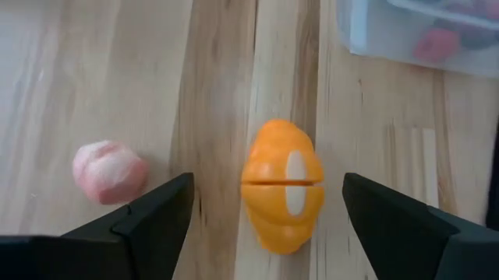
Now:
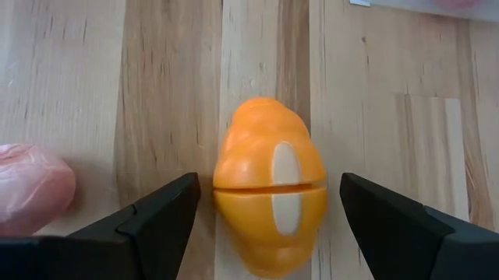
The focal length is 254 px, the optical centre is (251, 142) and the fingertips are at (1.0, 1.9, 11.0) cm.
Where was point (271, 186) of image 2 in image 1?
[284, 181]
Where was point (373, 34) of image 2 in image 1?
[368, 78]
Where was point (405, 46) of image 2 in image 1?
[392, 88]
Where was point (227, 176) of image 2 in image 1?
[252, 172]
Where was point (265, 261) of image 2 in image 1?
[277, 235]
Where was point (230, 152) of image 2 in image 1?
[255, 156]
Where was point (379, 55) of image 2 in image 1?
[371, 94]
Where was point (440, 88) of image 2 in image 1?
[419, 120]
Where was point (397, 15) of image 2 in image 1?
[388, 64]
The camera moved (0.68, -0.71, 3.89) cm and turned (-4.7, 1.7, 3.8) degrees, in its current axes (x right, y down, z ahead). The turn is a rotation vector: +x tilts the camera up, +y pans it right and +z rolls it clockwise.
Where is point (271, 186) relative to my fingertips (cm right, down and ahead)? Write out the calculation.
Match in image 1: (284, 181)
Lens distortion: small
With the camera's turn undone = (284, 181) rotated by (4.7, -1.7, -3.8) degrees = (278, 158)
Disparity in y = 158 − 186 = -28 px
Pixels from centre = 158 − 142 = 16 px
Depth = (focal length × move down − pixels from centre × move ahead) / disparity = (254 × (-0.71) − 16 × 3.89) / (-28) = (-180.34 − 62.24) / (-28) = -242.58 / (-28) = 8.7 cm
Right of the camera = (x − centre x) × depth / focal length = (271 − 251) × 8.7 / 254 = 0.7 cm
Down from the camera = (y − centre y) × depth / focal length = (186 − 142) × 8.7 / 254 = 1.5 cm
From the fingertips = (right, down, depth) − fingertips = (0.7, 1.5, 8.7) − (1.0, 1.9, 11.0) = (-0.3, -0.4, -2.3) cm
Is that point where the fingertips would close? maybe
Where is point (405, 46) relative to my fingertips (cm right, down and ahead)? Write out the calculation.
Match in image 1: (392, 88)
Lens distortion: small
With the camera's turn undone = (392, 88) rotated by (4.7, -1.7, -3.8) degrees = (381, 58)
Disparity in x = 381 − 405 = -24 px
Pixels from centre = 381 − 251 = 130 px
Depth = (focal length × move right − pixels from centre × move ahead) / disparity = (254 × 0.68 − 130 × 3.89) / (-24) = (172.72 − 505.7) / (-24) = -332.98 / (-24) = 13.9 cm
Right of the camera ≈ 8.6 cm
Down from the camera ≈ -5.4 cm
From the fingertips = (right, down, depth) − fingertips = (8.6, -5.4, 13.9) − (1.0, 1.9, 11.0) = (7.6, -7.3, 2.9) cm
Is that point where the fingertips would close? no
